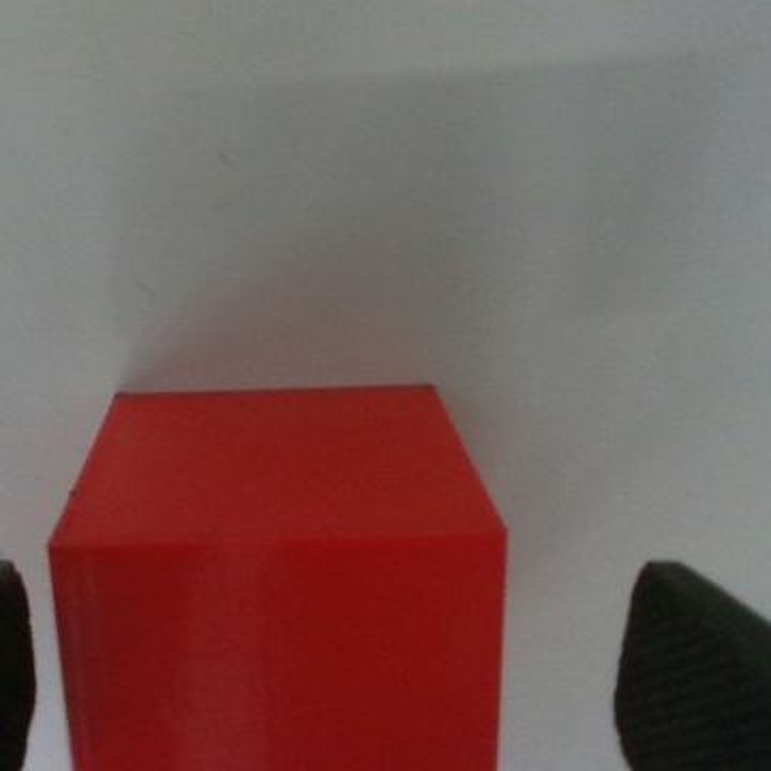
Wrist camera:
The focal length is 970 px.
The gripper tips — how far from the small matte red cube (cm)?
Roughly 2.3 centimetres.
